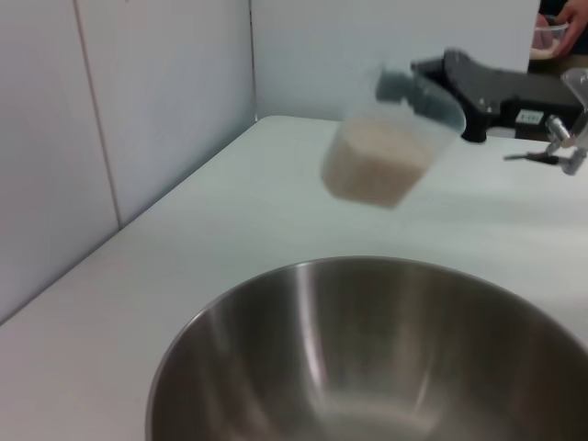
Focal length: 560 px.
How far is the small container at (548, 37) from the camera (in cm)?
91.2
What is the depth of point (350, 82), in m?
0.808
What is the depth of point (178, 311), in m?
0.459
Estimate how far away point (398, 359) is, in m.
0.362
